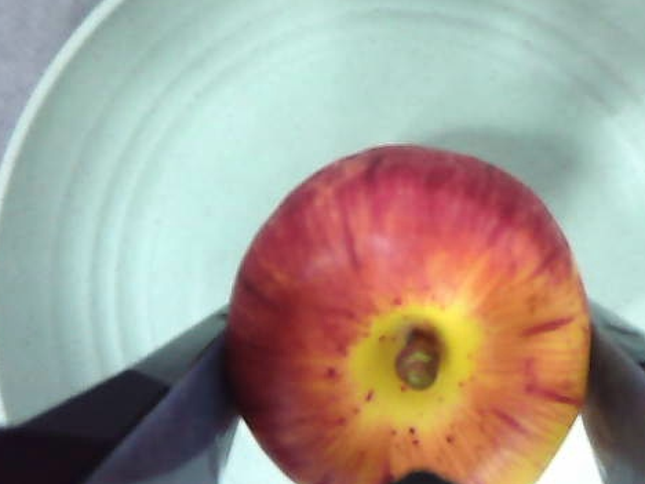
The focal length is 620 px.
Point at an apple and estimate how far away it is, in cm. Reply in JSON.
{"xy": [408, 328], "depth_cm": 10.3}
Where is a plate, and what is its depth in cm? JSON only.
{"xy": [332, 22], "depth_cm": 17.0}
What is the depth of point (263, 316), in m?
0.107
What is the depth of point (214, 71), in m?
0.174
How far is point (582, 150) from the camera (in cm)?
16.5
